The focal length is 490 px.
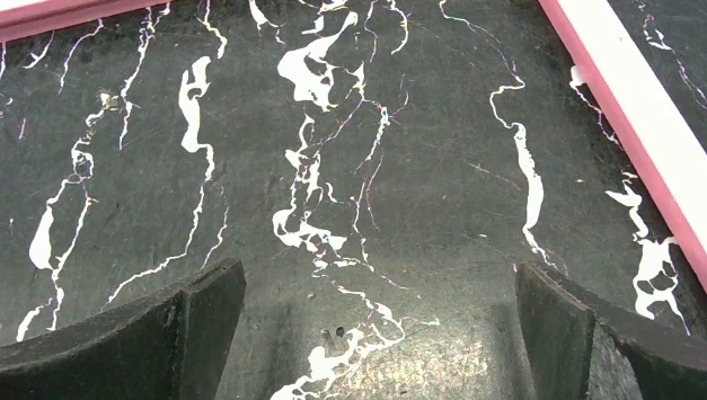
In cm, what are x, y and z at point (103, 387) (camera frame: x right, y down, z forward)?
(-4.1, 3.1, 8.3)

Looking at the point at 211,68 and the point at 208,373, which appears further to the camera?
the point at 211,68

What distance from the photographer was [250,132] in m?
0.22

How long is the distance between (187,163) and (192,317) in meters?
0.12

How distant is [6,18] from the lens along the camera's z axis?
0.25 meters

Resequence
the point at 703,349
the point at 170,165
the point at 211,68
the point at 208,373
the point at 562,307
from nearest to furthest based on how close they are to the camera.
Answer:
the point at 703,349 < the point at 562,307 < the point at 208,373 < the point at 170,165 < the point at 211,68

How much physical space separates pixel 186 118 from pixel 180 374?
144 millimetres

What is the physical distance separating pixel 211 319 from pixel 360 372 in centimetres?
6.4

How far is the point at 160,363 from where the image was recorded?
10.2cm

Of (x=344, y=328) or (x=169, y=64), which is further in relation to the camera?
(x=169, y=64)

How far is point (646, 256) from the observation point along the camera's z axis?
0.17 meters

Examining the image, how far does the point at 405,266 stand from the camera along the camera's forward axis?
184 millimetres

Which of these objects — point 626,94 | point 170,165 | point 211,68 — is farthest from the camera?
point 211,68

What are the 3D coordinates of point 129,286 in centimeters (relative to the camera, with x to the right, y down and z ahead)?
(-8.5, 3.4, 19.5)

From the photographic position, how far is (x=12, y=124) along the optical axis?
238 millimetres

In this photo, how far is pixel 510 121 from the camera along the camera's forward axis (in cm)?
20.6

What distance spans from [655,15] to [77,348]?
0.857ft

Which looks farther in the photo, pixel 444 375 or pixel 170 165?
pixel 170 165

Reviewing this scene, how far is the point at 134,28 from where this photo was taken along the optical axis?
256 millimetres

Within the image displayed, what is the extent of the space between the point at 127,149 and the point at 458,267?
152 millimetres

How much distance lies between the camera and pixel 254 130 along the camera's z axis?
0.22 metres

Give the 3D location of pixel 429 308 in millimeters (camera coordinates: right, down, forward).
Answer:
(28, 40, 176)

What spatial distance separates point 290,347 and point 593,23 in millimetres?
185
